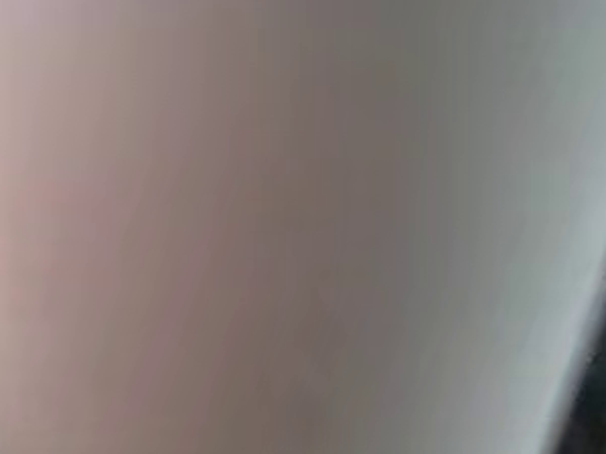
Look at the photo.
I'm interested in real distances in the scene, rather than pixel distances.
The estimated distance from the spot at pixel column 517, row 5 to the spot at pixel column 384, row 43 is 0.3 in.
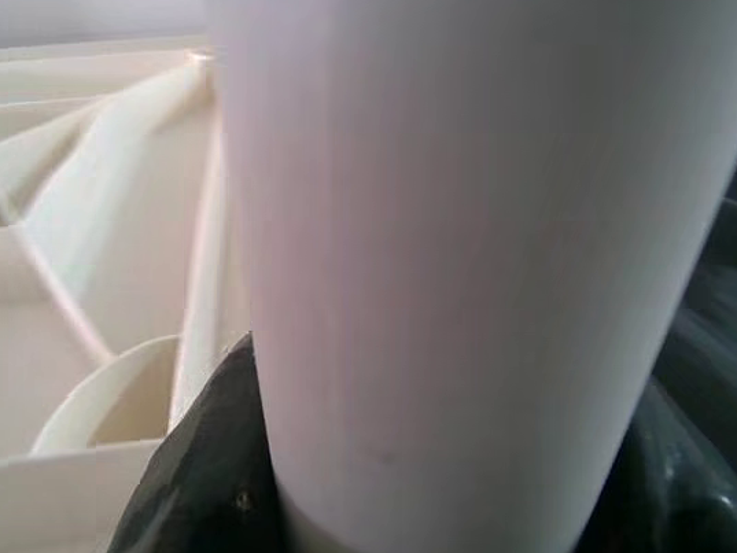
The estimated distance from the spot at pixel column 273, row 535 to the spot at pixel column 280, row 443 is 0.5 in.
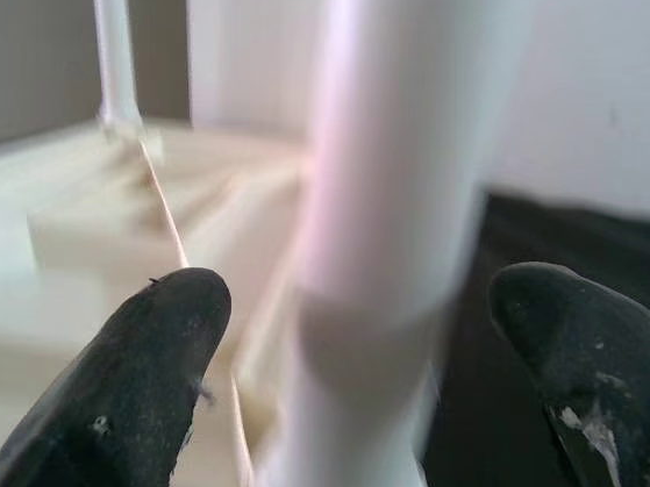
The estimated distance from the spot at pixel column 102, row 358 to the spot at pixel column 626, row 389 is 2.8 in.
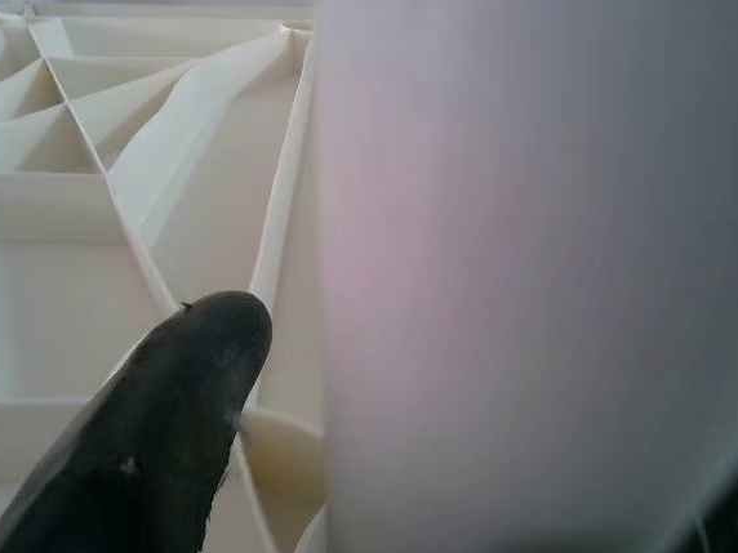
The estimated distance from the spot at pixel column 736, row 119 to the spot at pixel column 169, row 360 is 3.3 in.
